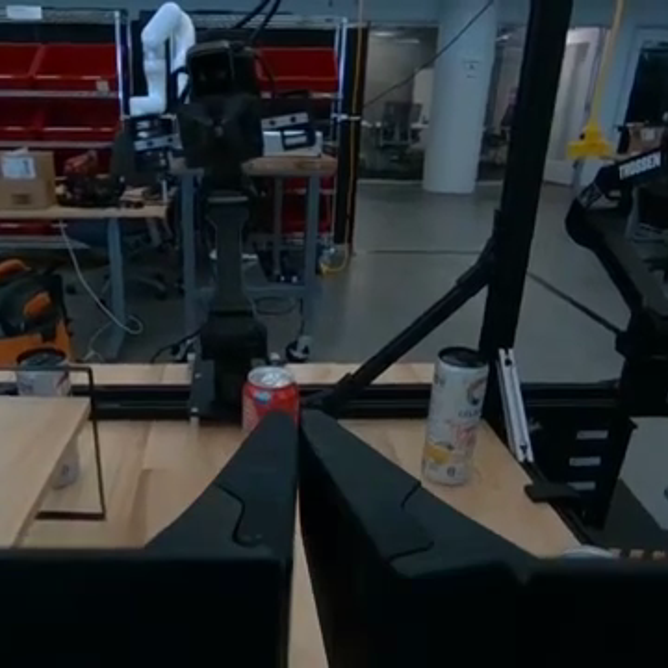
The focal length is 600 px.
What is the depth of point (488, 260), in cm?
77.8
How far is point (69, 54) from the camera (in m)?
3.634
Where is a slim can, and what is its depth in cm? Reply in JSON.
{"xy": [461, 370], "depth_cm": 65.8}
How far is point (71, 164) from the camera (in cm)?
298.8
